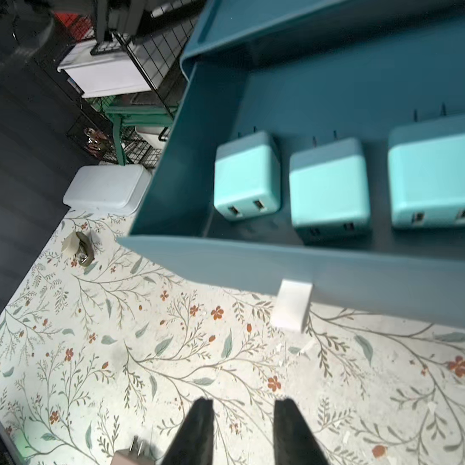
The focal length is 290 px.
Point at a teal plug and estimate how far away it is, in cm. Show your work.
Pixel: (443, 192)
Edge pixels: (437, 119), (446, 226)
Size in the image = sqrt((446 - 437)^2 + (226 - 119)^2) = 107 px
True size: about 4.8 cm
Depth = focal length * true size / size in the image = 290 * 4.8 / 107 = 13.0 cm
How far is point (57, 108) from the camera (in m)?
0.583
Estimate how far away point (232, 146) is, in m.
0.192
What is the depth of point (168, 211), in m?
0.179
